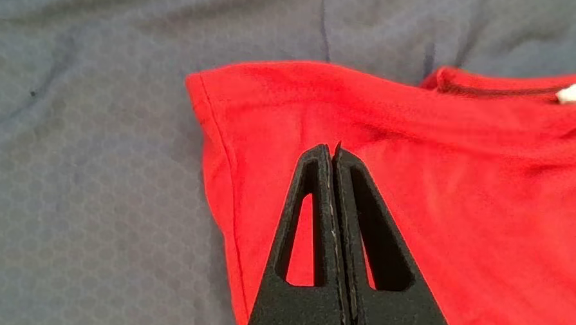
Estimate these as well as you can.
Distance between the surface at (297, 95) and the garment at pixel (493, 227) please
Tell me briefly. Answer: Roughly 127 millimetres in a straight line.
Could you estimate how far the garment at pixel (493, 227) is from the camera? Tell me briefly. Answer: 225 millimetres.
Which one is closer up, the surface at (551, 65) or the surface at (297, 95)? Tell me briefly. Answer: the surface at (297, 95)
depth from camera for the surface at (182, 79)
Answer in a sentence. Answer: That's 219 millimetres.
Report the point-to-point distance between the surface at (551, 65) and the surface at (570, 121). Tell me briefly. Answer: Somewhere around 49 millimetres.
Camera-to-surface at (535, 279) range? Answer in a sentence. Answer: It's 222 millimetres away.
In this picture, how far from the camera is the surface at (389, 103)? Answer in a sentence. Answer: I'd estimate 214 millimetres.
